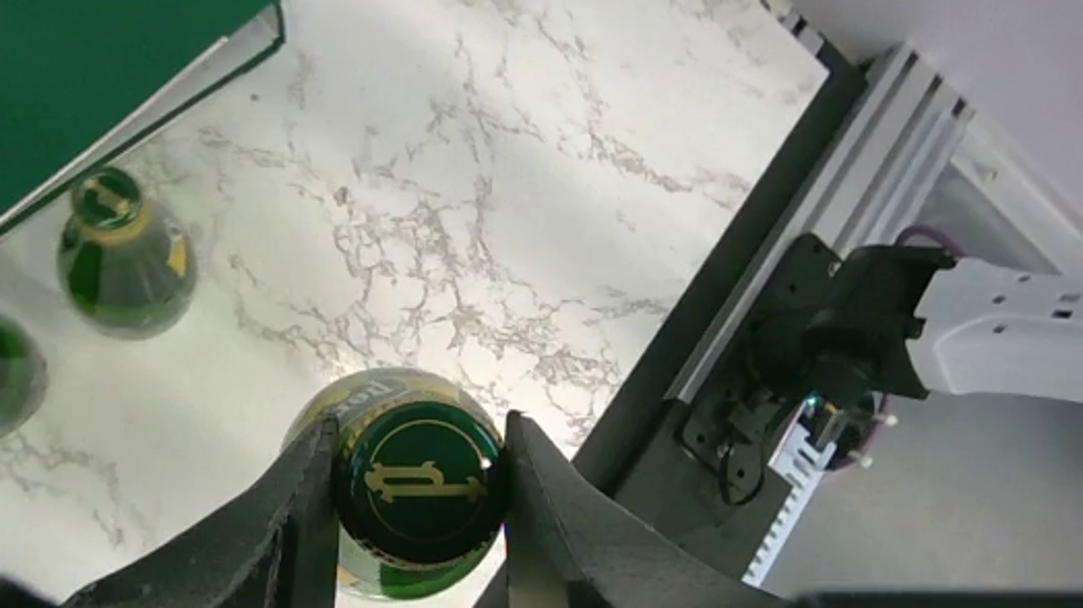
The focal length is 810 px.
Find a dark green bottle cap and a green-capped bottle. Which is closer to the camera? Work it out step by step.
Dark green bottle cap: at (424, 503), depth: about 12.9 cm
Green-capped bottle: at (125, 255), depth: about 33.1 cm
Compare the depths: 12.9 < 33.1
Closer to the camera: dark green bottle cap
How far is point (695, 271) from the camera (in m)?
0.59
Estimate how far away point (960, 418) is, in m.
0.65
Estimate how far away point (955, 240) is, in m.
0.67
